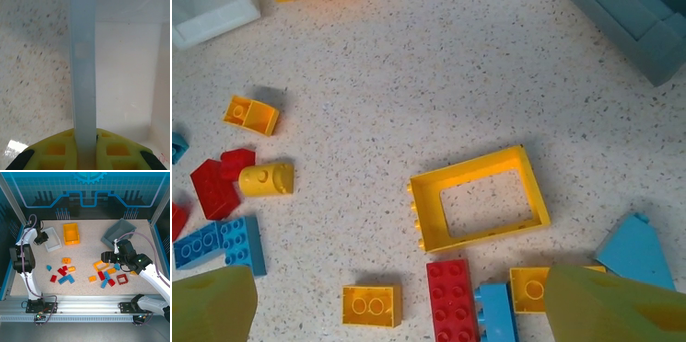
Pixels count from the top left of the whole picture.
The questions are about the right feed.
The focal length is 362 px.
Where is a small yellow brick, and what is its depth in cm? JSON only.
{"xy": [371, 305], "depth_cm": 30.1}
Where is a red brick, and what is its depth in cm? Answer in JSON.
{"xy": [452, 301], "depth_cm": 28.0}
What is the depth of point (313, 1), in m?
0.443
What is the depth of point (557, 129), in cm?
30.2
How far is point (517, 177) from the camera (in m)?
0.304
